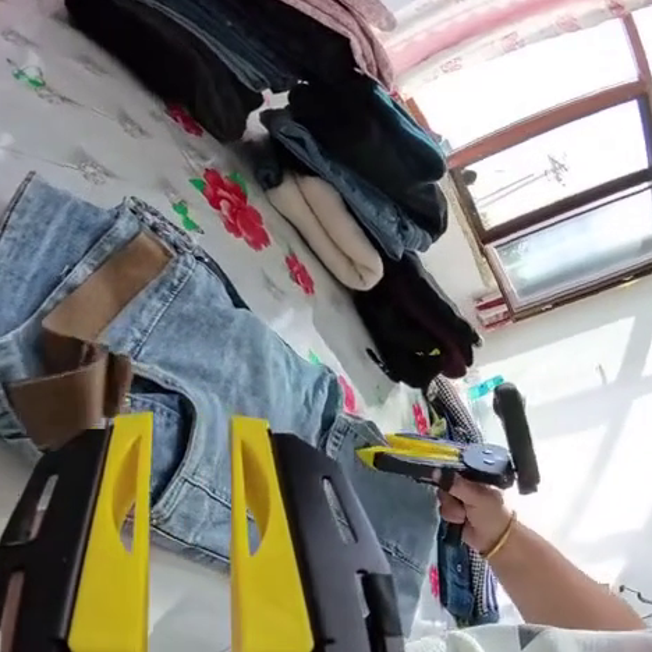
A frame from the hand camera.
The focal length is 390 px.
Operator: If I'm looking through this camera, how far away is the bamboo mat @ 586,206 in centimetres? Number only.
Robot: Not in the image
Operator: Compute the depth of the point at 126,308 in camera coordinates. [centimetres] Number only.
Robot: 24.6
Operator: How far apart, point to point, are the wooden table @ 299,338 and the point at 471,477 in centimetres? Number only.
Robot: Not in view
